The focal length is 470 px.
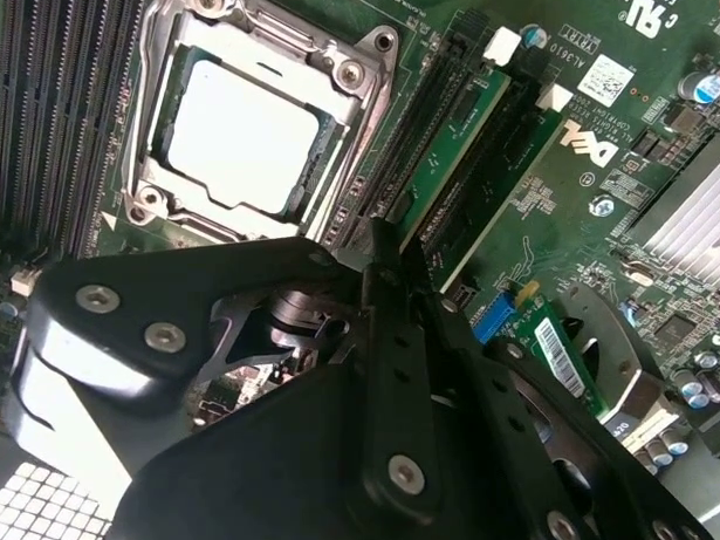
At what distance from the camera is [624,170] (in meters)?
0.158

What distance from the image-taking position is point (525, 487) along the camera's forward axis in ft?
0.233

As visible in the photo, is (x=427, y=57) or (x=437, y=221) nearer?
(x=427, y=57)

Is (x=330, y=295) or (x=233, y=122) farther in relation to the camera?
(x=233, y=122)

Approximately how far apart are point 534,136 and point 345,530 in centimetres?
11.3

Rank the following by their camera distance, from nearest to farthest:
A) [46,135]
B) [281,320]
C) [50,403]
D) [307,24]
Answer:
[50,403] → [281,320] → [307,24] → [46,135]

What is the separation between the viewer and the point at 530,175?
16.1 cm

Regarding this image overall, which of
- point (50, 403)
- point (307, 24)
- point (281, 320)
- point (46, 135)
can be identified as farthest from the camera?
point (46, 135)

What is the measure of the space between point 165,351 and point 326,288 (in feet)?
0.170

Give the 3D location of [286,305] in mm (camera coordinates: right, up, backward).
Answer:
(-18, -8, -112)

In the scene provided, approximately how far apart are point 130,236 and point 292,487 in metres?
0.150

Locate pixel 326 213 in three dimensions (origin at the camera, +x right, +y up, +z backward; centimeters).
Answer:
(-1.2, 2.1, -17.0)

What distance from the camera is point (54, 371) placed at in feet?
0.227

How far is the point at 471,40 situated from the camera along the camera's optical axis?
125mm

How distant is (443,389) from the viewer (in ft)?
0.338

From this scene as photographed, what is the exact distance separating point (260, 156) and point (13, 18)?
0.285 feet

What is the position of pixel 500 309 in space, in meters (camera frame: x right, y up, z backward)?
(0.054, -0.015, -0.180)

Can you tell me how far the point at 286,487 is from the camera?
0.063m

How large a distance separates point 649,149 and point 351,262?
0.107 meters

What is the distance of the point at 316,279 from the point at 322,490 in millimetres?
56

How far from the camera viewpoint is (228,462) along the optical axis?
6.3cm

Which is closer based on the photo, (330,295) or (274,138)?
(330,295)

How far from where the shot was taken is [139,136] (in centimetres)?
15.9
